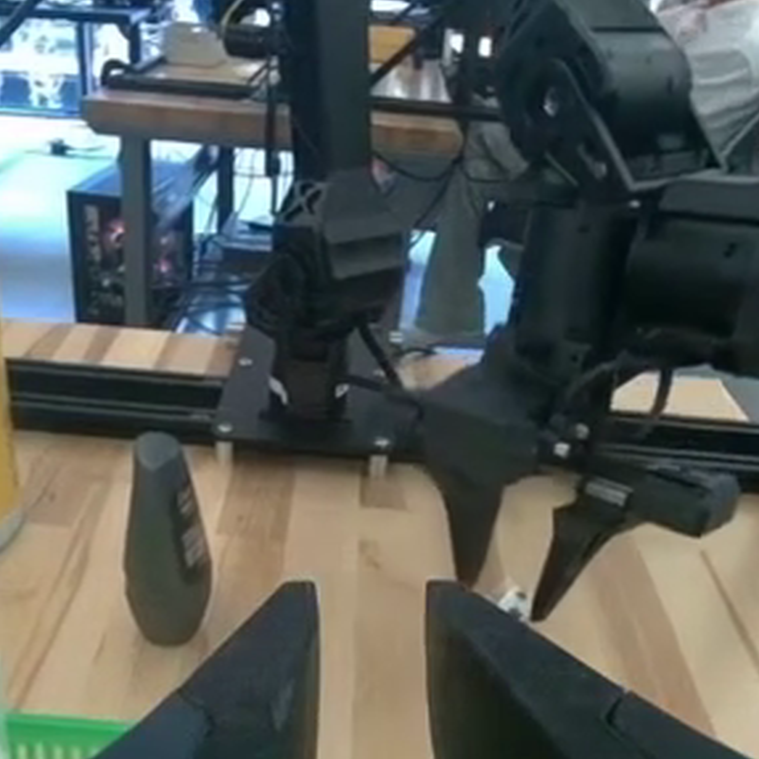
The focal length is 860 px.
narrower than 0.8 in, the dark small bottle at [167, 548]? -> No.
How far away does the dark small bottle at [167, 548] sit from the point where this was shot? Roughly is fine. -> 16 in from the camera.
